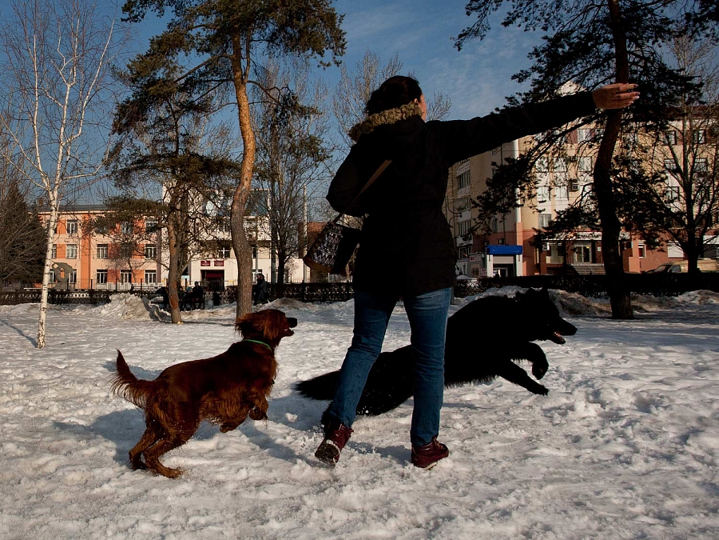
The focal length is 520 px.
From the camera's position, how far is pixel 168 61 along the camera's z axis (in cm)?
1203

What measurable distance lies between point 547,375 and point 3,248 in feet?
85.8

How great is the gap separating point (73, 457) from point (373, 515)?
1.87 m

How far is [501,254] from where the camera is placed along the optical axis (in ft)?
157

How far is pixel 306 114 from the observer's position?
527 inches

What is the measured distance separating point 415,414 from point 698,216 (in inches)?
892

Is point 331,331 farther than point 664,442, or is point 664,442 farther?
point 331,331

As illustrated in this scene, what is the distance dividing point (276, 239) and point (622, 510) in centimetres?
2892

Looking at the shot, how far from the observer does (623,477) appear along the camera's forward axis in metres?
2.60

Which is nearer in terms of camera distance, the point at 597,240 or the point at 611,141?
the point at 611,141

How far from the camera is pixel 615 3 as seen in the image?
13.1 metres

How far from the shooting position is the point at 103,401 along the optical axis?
4.49 m

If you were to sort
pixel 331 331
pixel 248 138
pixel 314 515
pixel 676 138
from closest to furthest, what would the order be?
pixel 314 515, pixel 331 331, pixel 248 138, pixel 676 138

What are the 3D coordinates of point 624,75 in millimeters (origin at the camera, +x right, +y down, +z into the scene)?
(6556, -4806, 12977)

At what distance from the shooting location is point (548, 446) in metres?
3.14

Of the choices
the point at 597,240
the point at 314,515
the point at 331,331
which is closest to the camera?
the point at 314,515

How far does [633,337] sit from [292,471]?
7561 mm

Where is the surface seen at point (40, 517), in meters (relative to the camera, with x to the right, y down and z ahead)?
(-1.32, 1.02, 2.16)

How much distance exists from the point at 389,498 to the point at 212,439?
146cm

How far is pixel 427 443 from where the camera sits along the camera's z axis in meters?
2.72

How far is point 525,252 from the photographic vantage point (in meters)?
48.8

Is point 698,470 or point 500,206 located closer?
point 698,470

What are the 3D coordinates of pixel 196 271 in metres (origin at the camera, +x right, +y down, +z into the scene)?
(-19.74, 0.19, 63.34)
